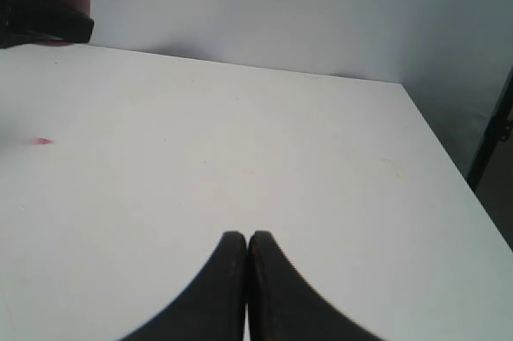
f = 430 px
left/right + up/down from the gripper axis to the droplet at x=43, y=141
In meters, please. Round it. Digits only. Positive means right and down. [-0.21, 0.06]
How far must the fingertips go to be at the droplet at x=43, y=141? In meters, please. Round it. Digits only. 0.41
